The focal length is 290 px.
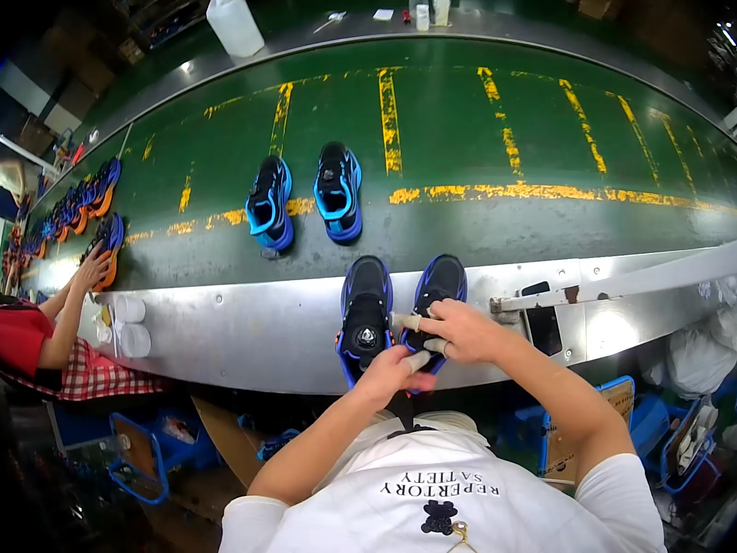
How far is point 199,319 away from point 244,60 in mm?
877

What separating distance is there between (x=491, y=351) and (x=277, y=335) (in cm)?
42.3

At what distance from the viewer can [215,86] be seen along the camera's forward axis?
0.716 metres

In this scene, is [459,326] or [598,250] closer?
[459,326]

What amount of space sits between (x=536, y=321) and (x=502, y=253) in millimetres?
162

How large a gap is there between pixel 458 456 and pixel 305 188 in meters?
0.612

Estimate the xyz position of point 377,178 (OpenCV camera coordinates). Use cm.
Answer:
(1.9, -22.0, 61.4)

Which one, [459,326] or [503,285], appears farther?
[503,285]

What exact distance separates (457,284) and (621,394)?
722 millimetres

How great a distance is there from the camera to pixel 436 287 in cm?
47.6

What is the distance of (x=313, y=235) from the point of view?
0.615m

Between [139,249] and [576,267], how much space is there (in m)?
1.202

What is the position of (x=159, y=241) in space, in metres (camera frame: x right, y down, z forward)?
(-0.622, -0.095, 0.671)

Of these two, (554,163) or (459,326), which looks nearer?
(459,326)

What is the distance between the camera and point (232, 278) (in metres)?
0.625

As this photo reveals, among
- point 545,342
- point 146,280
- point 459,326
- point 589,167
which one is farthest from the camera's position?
point 146,280

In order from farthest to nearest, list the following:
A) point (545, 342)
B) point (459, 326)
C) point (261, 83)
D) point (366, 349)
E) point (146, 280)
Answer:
point (261, 83), point (146, 280), point (545, 342), point (366, 349), point (459, 326)

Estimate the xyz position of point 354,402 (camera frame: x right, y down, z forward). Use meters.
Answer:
(-0.018, 0.156, 0.329)

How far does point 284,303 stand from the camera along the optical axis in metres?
0.580

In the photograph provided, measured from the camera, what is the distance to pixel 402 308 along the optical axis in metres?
0.548

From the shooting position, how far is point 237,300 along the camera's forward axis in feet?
1.948

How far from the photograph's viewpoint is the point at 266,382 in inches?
22.10

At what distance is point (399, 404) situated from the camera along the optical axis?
1.324 ft
